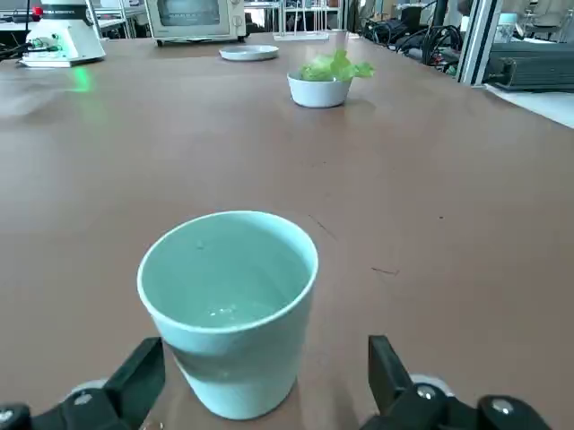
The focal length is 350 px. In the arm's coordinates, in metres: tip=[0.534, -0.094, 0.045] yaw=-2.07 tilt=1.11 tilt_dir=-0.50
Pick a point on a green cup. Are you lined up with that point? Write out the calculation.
Green cup: pixel (230, 304)
Spot straight below the gripper: (273, 397)
Gap right in the image ≈ -0.026 m
Gap up in the image ≈ 0.044 m
Image right, in the arm's axes = (cos(yaw), sin(yaw)) = (cos(-2.07), sin(-2.07)) = (-0.479, -0.878)
Image up, in the arm's axes = (-sin(yaw), cos(yaw)) = (0.878, -0.479)
Move = gap right · image right + gap up · image up = -0.026 · (-0.479, -0.878) + 0.044 · (0.878, -0.479) = (0.051, 0.002) m
New position = tip + move = (0.534, -0.094) + (0.051, 0.002) = (0.585, -0.092) m
Distance to move = √(0.051² + 0.002²) = 0.051 m
Lined up (within 0.02 m)? 0.051 ≥ 0.02, so no
